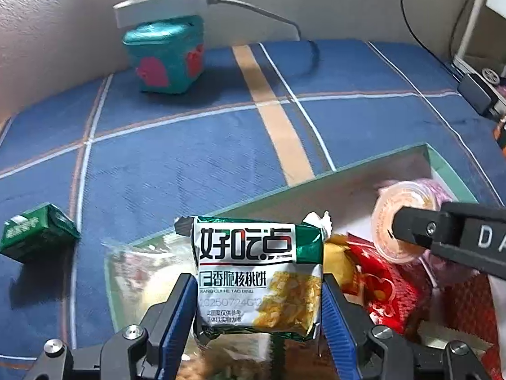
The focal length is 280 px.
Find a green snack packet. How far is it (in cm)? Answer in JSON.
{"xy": [259, 270], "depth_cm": 11.3}
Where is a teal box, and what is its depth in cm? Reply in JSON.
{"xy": [164, 49], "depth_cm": 25.0}
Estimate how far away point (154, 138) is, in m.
0.265
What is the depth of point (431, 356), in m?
0.063
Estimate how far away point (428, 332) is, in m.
0.142
